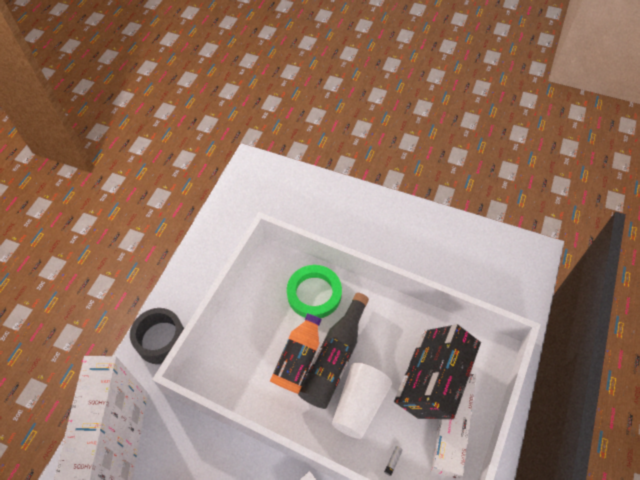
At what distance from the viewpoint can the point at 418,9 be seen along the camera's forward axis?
3069 mm

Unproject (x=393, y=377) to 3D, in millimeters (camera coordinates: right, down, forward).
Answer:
(140, 263, 1124)

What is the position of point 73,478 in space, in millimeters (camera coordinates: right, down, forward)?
(-357, 346, 852)

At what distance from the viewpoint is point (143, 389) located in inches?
42.85

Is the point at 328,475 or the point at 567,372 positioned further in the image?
the point at 567,372

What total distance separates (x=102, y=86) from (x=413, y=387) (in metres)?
2.354

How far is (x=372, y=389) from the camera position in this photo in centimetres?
103.6

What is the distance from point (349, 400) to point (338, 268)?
12.22 inches

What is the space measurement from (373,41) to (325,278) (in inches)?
80.54

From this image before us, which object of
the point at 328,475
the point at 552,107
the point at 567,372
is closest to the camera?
the point at 328,475

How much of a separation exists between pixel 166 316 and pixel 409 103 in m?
1.889

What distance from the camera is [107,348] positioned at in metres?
2.114

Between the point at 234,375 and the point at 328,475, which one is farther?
the point at 234,375

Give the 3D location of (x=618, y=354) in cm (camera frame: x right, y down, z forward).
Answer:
(105.6, 40.5, 208.0)

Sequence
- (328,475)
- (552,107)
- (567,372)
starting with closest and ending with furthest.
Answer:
(328,475)
(567,372)
(552,107)

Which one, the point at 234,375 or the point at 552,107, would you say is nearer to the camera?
the point at 234,375

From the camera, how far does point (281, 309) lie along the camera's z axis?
3.939 ft

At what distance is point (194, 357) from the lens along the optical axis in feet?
3.771

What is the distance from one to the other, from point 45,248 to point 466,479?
1.917 metres

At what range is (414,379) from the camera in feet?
3.449

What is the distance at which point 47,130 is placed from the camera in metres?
2.360

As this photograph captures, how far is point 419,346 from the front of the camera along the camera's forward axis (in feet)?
3.633

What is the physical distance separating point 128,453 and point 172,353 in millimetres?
182
